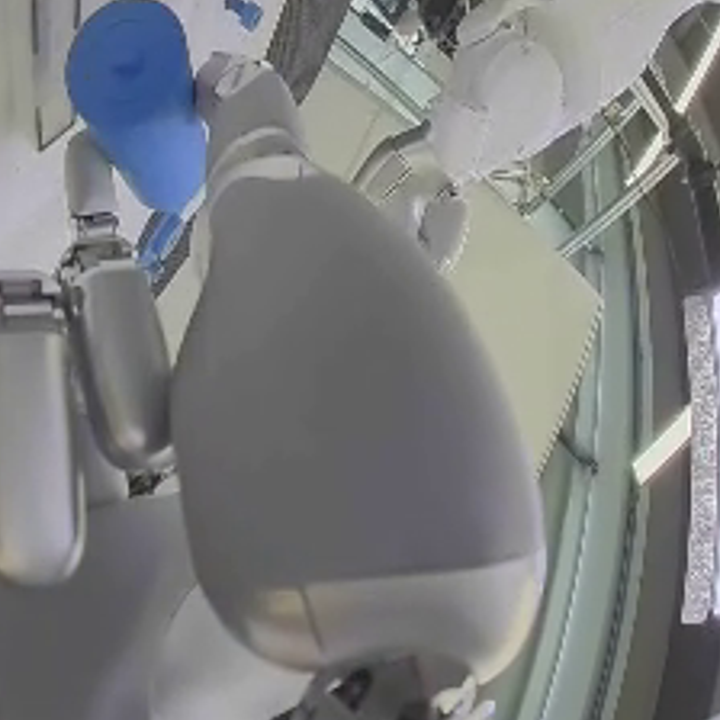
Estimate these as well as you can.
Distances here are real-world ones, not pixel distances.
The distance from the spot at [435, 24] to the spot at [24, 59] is one hundred eighty-nine centimetres.
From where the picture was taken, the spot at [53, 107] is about eleven centimetres away.
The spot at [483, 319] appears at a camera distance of one hundred thirty-eight centimetres.
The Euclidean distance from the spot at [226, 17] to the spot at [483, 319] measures one hundred twenty-five centimetres.
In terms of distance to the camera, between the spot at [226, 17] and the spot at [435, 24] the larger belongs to the spot at [435, 24].
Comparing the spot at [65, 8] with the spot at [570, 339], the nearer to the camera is the spot at [65, 8].
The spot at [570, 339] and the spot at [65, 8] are one hundred sixty-two centimetres apart.
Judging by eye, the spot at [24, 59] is eight centimetres from the camera.
